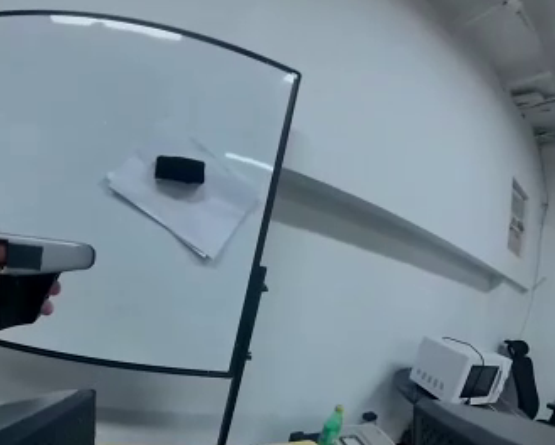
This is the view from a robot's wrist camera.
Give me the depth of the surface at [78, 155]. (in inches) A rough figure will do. Roughly 20 in
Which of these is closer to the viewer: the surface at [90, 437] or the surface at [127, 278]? The surface at [90, 437]
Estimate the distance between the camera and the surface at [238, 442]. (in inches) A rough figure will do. Roughly 35 in
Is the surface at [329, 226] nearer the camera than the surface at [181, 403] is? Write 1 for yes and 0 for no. 0
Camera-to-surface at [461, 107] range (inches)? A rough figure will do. Roughly 54 in
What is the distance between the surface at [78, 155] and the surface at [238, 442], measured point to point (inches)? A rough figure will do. Roughly 50 in
